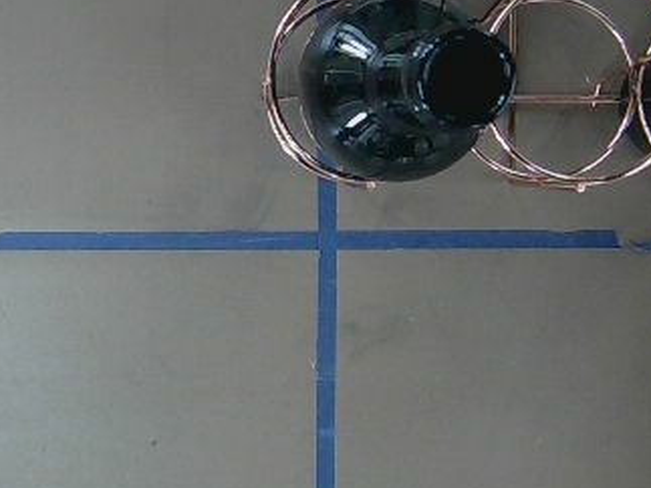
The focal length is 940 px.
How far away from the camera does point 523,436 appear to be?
51.6 centimetres

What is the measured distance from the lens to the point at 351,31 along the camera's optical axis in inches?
13.12

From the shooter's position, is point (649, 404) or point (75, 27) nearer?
point (75, 27)

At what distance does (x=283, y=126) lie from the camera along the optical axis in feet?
1.448

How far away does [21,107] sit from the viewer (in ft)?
1.582

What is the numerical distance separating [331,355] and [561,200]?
0.146 meters

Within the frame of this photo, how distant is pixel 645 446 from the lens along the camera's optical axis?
1.712 feet

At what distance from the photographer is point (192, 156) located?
0.491 meters

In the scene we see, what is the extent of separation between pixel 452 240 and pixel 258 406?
13.5 centimetres

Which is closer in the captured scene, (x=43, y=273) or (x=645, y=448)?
(x=43, y=273)

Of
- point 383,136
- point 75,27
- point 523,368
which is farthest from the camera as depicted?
point 523,368

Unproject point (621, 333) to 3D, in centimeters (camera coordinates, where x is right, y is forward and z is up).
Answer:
(15.6, 51.6, -4.7)

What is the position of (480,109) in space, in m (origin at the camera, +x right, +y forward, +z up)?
(0.040, 0.246, 0.035)

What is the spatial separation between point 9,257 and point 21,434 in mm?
96

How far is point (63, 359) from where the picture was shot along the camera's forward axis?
19.42 inches

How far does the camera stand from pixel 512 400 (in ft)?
1.687

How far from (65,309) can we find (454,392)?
0.697ft

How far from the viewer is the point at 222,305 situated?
498 mm

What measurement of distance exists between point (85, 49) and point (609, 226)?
0.292 metres

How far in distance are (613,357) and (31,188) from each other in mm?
322

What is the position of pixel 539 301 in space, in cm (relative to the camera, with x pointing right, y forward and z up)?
(11.2, 51.2, -3.0)

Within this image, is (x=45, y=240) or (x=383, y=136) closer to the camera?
(x=383, y=136)

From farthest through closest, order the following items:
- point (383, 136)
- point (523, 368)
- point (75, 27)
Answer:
1. point (523, 368)
2. point (75, 27)
3. point (383, 136)
